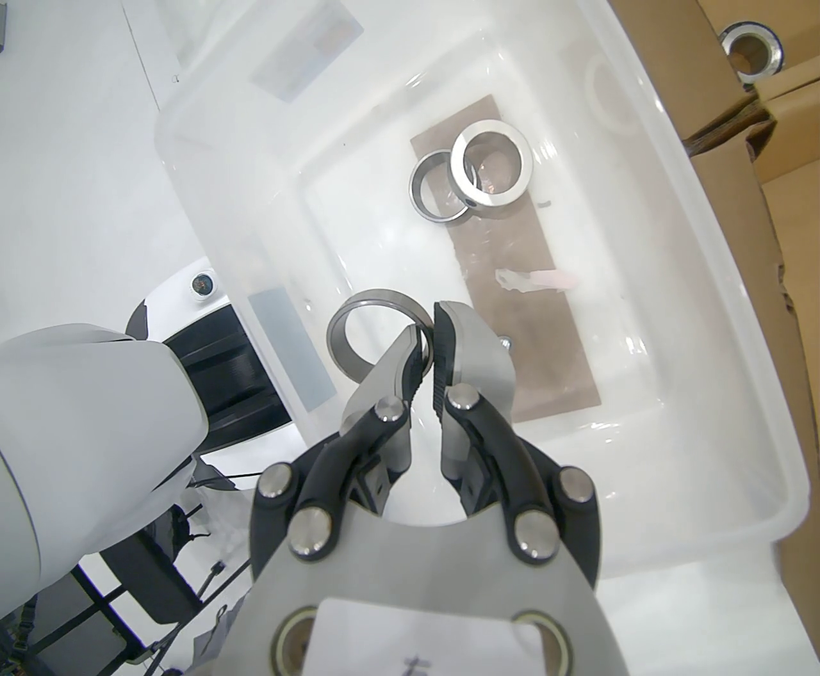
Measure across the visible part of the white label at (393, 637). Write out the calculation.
Physical size ≈ 3.5 cm
Opposite edges: (311, 637), (539, 637)
Size in pixels = 539 − 311 = 228 px
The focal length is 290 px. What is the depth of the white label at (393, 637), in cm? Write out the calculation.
Distance = focal length × physical size / size in pixels = 290 × 3.5 / 228 = 4.5 cm
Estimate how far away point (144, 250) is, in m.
1.05
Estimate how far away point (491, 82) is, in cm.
18.8
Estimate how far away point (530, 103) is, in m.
0.19
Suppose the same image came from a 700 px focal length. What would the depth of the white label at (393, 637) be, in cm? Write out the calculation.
Distance = focal length × physical size / size in pixels = 700 × 3.5 / 228 = 10.7 cm
